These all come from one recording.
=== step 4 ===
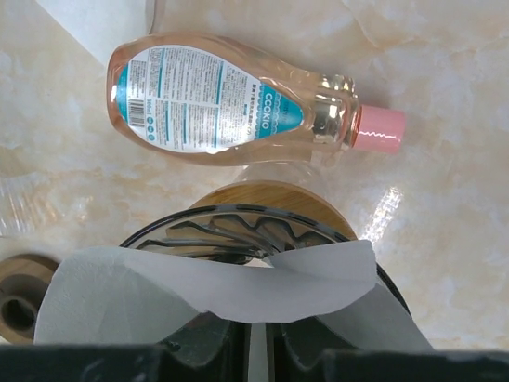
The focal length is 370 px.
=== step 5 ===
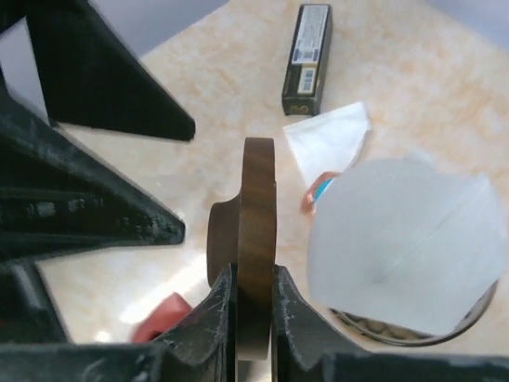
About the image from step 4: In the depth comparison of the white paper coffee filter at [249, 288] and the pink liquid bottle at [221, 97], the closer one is the white paper coffee filter.
